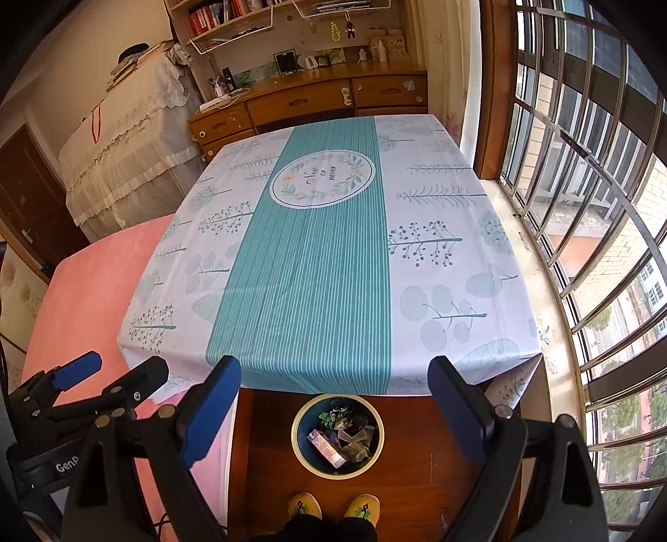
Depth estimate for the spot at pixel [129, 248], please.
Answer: 717 millimetres
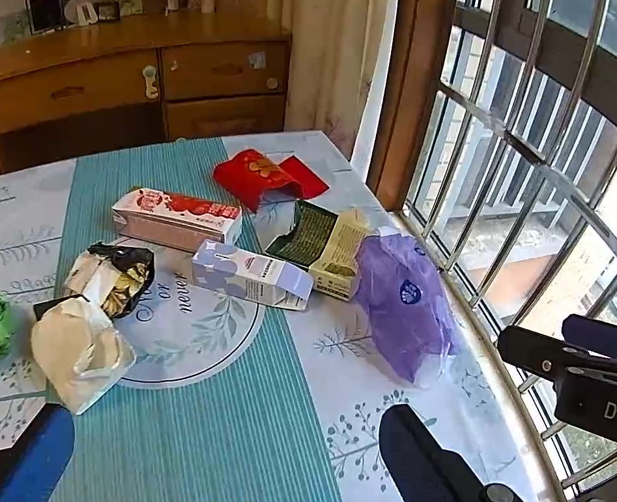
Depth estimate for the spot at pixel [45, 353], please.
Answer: 263 millimetres
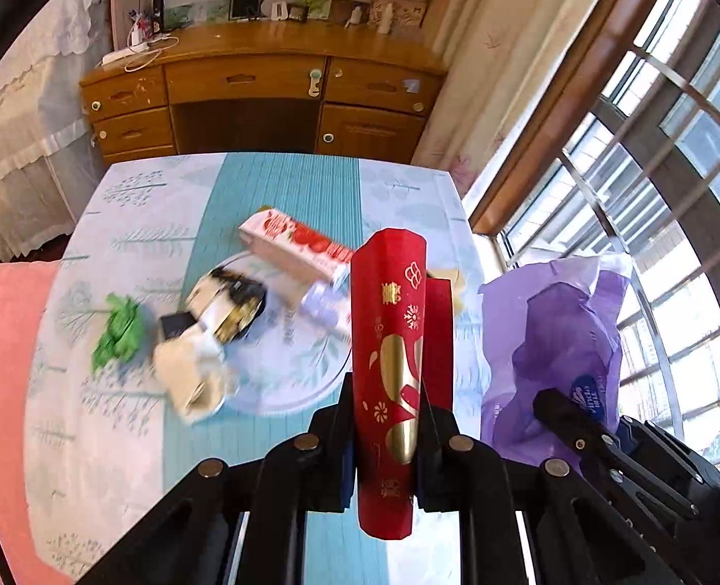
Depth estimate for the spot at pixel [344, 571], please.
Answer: 219 millimetres
